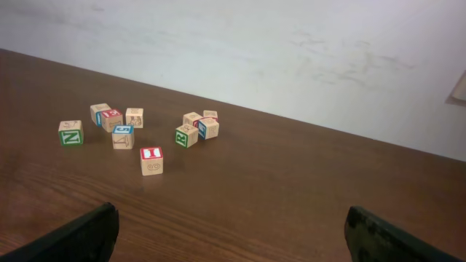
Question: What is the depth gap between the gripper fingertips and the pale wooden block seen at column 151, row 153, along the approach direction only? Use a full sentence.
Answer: To be level with the pale wooden block seen at column 151, row 153, the gripper must still advance 232mm.

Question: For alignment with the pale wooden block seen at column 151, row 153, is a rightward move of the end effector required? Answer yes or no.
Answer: no

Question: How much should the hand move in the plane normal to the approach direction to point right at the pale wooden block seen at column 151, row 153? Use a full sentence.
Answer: To center the pale wooden block seen at column 151, row 153 on the tool axis, the gripper moves 120mm to the left and 105mm down.

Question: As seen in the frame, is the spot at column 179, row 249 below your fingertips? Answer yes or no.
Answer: Yes.

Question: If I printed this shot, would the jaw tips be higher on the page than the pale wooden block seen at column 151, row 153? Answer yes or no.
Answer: No.

